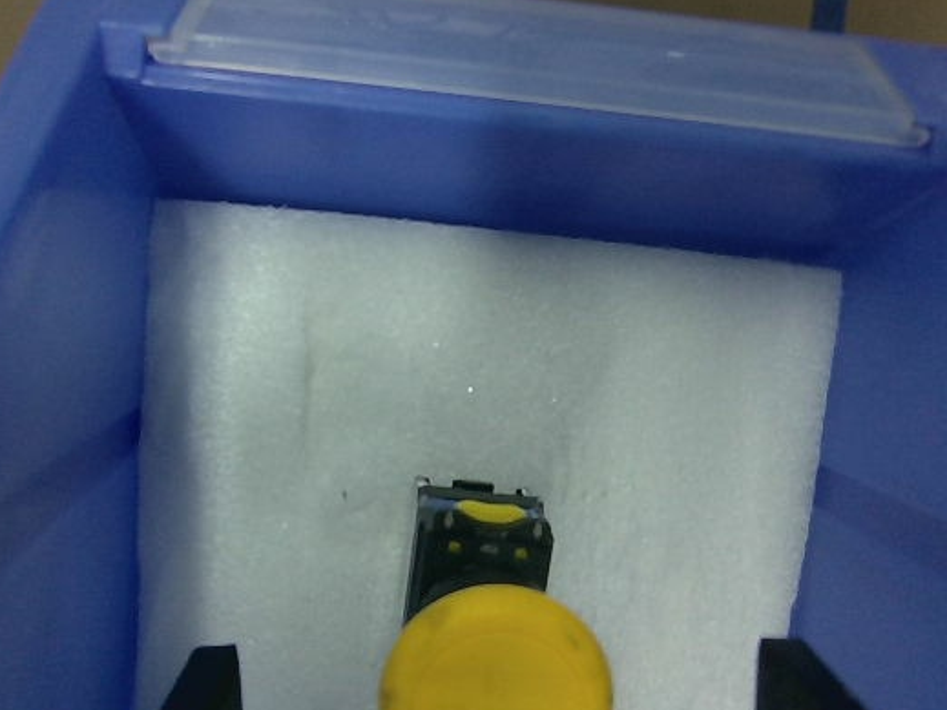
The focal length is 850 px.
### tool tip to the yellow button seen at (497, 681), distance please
1 inch.

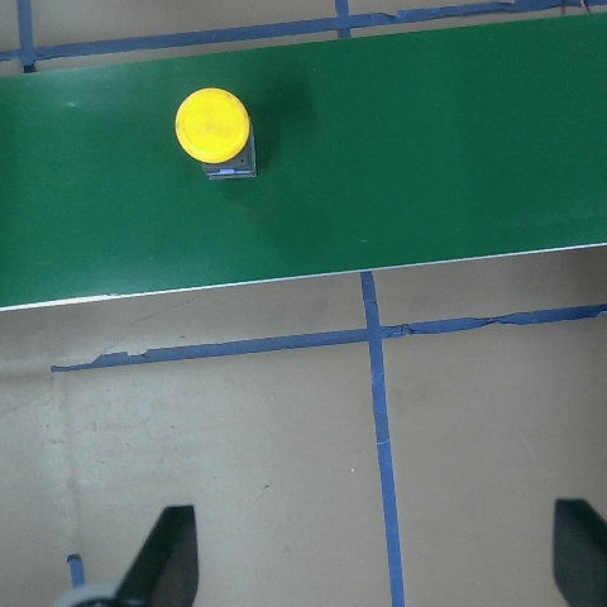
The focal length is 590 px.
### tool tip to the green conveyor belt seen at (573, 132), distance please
12 inches.

